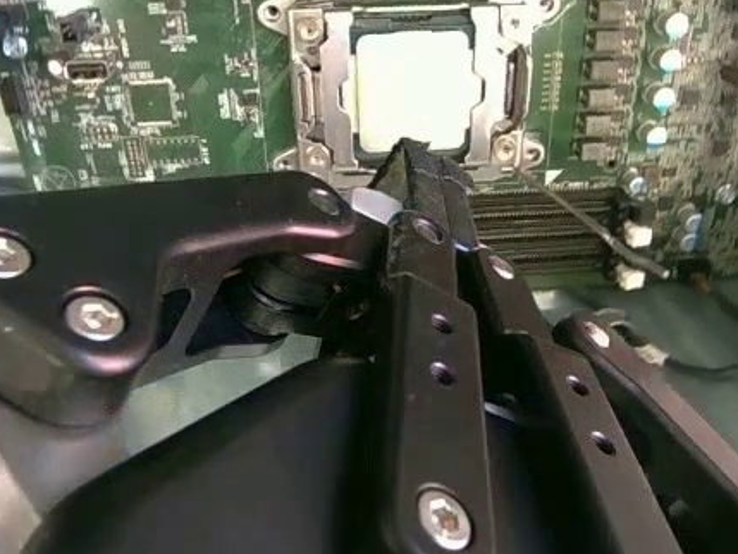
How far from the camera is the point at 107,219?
0.08m

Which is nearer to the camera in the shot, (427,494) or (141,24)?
(427,494)

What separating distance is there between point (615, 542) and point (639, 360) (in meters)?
0.05

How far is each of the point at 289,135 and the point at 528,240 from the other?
4.12 inches

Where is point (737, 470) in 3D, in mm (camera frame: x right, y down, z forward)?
(52, 27, 97)

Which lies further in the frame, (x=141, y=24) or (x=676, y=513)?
(x=141, y=24)

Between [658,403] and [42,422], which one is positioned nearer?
[42,422]

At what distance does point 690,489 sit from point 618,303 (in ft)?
0.65

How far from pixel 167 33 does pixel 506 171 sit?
0.433ft

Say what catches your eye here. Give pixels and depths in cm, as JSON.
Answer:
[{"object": "cpu cover", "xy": [504, 73], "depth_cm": 23.3}]

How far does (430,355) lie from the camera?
8.5cm

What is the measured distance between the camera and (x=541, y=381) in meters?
0.09

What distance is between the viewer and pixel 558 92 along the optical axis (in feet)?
0.80

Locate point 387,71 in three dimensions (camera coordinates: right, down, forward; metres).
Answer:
(0.007, -0.070, 0.229)

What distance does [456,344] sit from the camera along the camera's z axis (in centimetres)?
9.0

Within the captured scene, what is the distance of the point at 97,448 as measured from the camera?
7.0 centimetres

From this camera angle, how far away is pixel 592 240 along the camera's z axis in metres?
0.28

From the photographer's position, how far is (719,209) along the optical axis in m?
0.28
